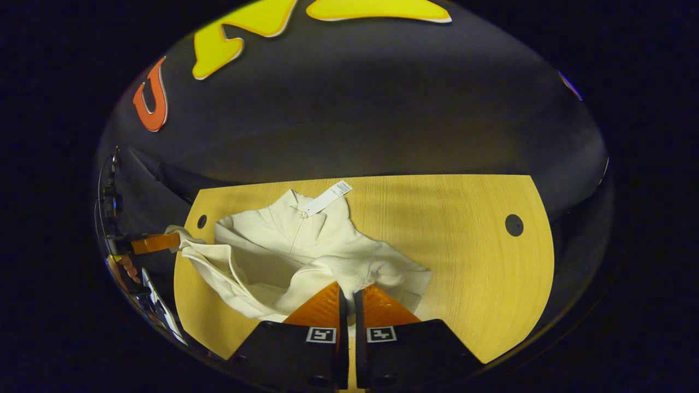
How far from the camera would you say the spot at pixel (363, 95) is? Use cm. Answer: Measured from the camera, the spot at pixel (363, 95) is 22.6 cm away.
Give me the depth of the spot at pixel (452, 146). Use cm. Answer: The spot at pixel (452, 146) lies at roughly 29.8 cm from the camera.
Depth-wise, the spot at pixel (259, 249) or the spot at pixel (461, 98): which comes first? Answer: Of the spot at pixel (259, 249) and the spot at pixel (461, 98), the shallower in depth is the spot at pixel (461, 98).
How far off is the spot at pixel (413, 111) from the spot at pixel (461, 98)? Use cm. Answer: The straight-line distance between the spot at pixel (461, 98) and the spot at pixel (413, 111) is 9.1 cm.
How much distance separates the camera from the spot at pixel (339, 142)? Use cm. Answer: The distance from the camera to the spot at pixel (339, 142) is 33.4 cm.
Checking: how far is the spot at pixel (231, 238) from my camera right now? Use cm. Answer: The spot at pixel (231, 238) appears at a camera distance of 34.6 cm.
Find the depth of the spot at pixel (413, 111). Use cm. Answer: The spot at pixel (413, 111) sits 24.1 cm from the camera.
